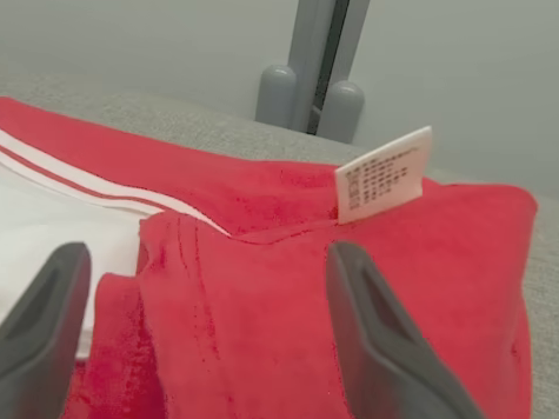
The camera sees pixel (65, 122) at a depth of 9.6 inches.
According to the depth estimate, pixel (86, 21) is 24.9 inches from the camera.
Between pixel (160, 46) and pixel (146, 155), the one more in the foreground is pixel (146, 155).
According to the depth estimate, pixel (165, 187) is 8.3 inches from the camera.
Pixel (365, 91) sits 24.2 inches from the camera.
